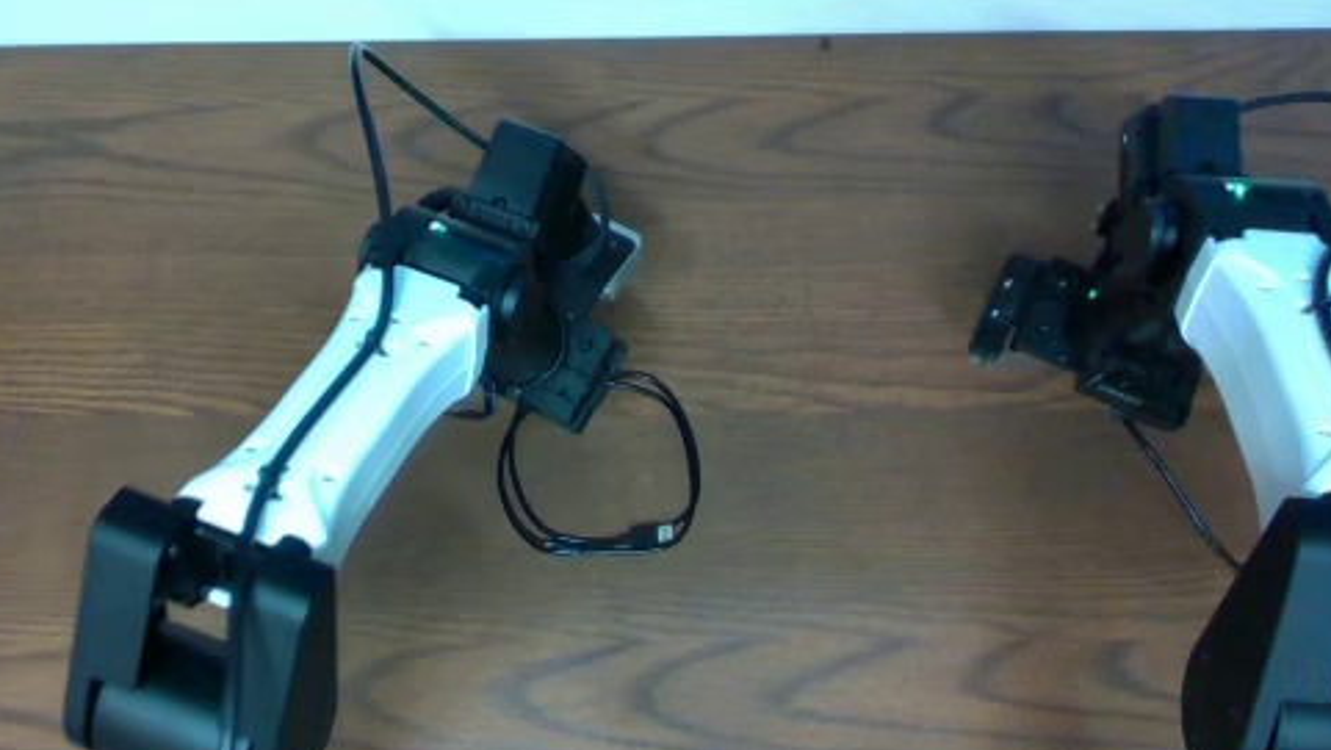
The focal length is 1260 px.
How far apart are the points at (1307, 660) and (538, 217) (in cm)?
41.8
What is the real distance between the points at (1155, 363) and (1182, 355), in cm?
1.8
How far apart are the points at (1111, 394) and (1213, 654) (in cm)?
30.7
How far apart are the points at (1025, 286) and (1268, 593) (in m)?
0.378
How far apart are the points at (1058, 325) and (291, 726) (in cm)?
54.9
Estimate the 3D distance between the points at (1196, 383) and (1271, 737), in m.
0.383
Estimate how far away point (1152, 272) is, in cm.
63.9
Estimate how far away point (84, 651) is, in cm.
48.8
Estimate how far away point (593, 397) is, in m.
0.791
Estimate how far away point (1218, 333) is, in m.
0.585
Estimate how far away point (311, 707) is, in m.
0.503
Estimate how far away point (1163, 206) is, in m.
0.624
